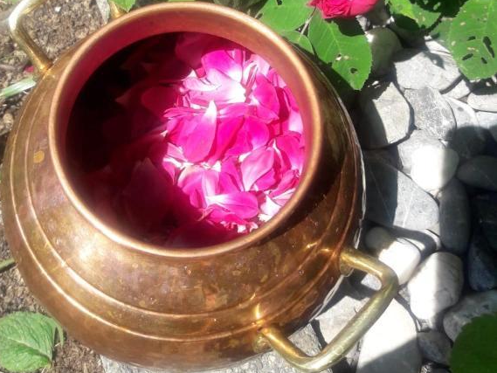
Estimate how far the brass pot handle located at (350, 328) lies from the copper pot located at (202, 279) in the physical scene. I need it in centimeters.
8.1 centimeters
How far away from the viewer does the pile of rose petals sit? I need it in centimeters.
67.4 centimeters
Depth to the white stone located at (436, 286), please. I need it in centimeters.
73.5 centimeters
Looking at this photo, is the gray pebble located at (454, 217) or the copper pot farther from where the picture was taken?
The gray pebble
